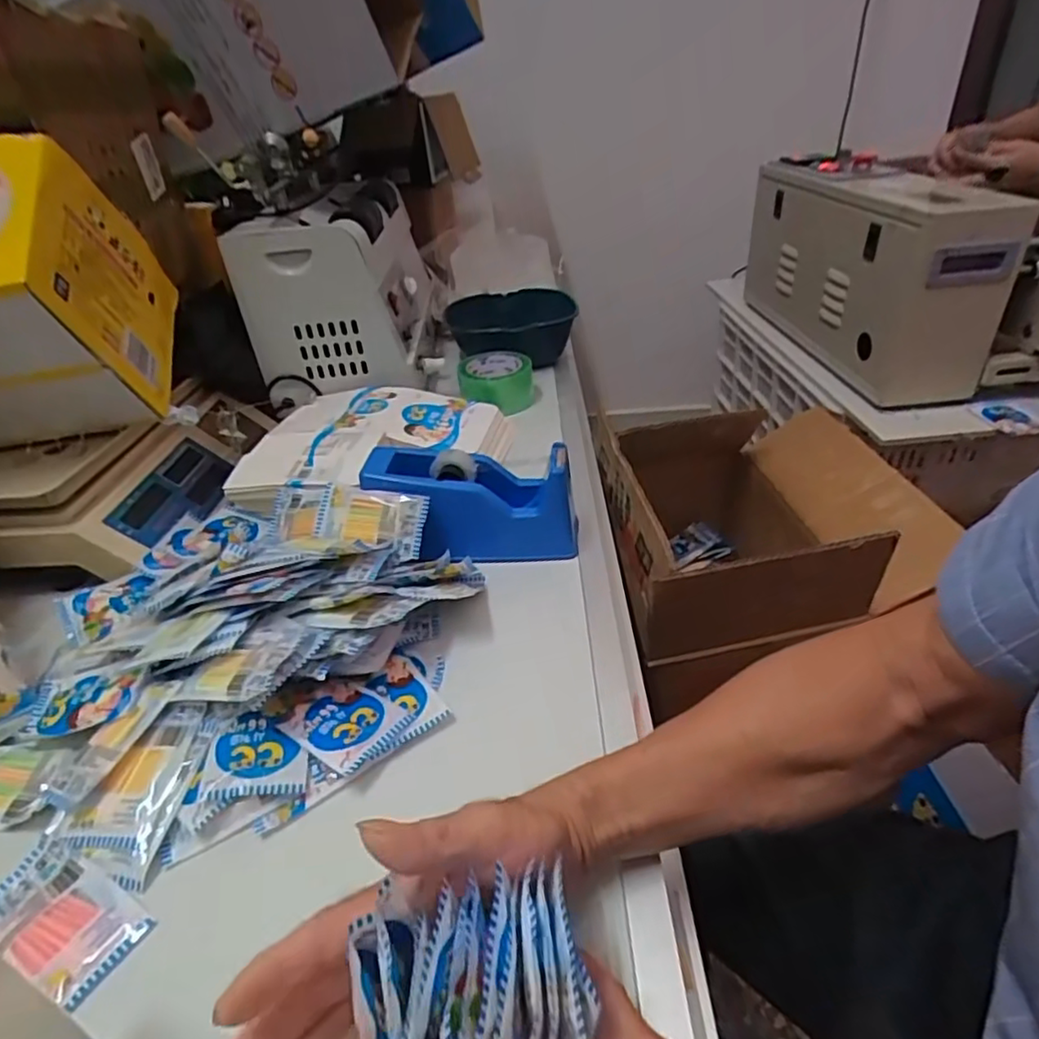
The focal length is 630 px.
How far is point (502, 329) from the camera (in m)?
0.967
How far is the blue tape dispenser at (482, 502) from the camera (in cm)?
60.6
